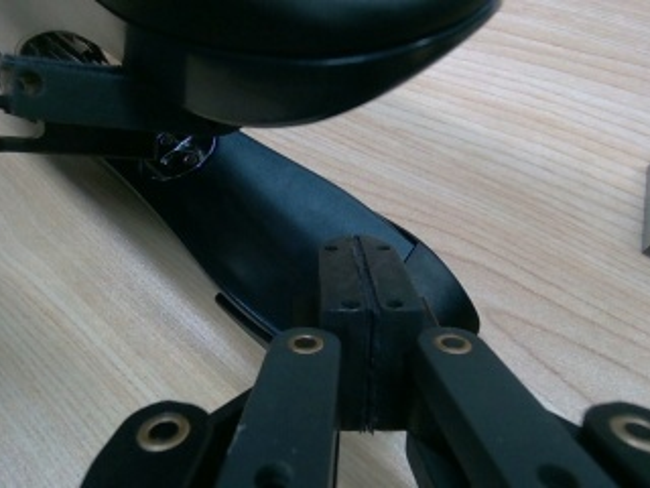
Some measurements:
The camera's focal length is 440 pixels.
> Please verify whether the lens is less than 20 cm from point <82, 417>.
Yes
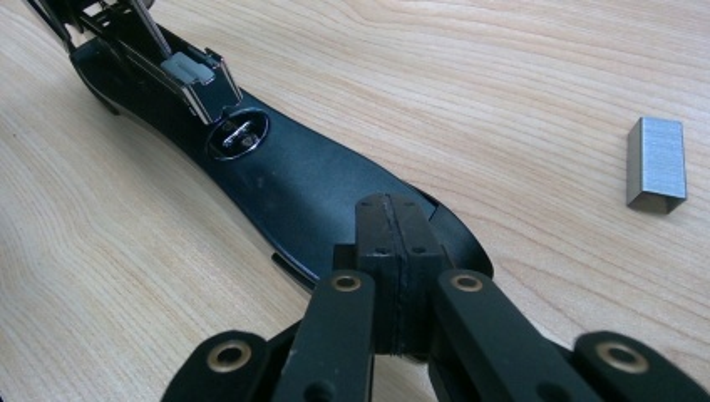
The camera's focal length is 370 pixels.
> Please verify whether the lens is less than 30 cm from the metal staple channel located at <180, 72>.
Yes
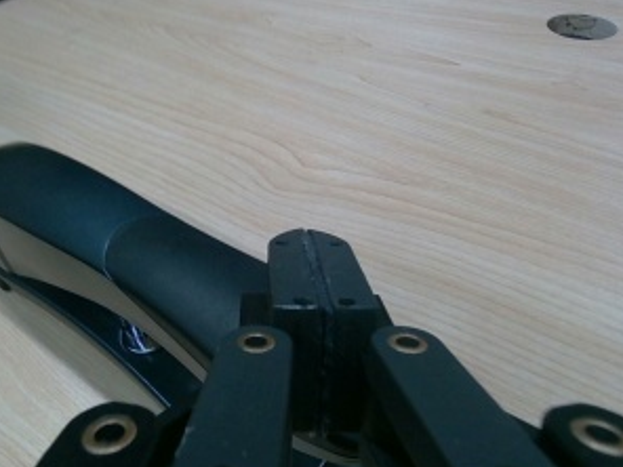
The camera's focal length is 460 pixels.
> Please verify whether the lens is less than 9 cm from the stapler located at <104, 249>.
No
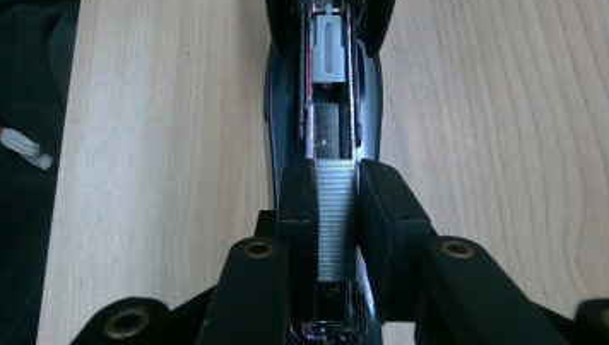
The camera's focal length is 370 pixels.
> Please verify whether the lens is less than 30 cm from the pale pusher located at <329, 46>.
Yes
